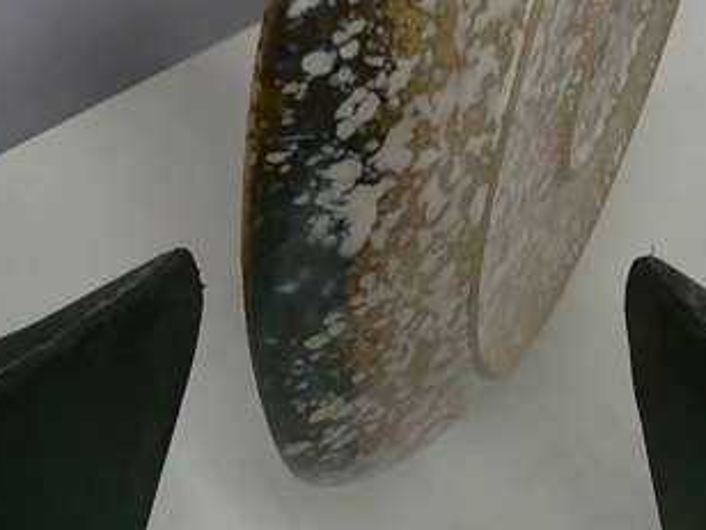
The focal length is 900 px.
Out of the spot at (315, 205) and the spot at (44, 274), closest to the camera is the spot at (315, 205).
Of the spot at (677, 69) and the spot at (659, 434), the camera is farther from the spot at (677, 69).
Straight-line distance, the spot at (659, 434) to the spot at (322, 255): 5.4 centimetres.
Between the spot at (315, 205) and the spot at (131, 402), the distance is 3.6 centimetres.
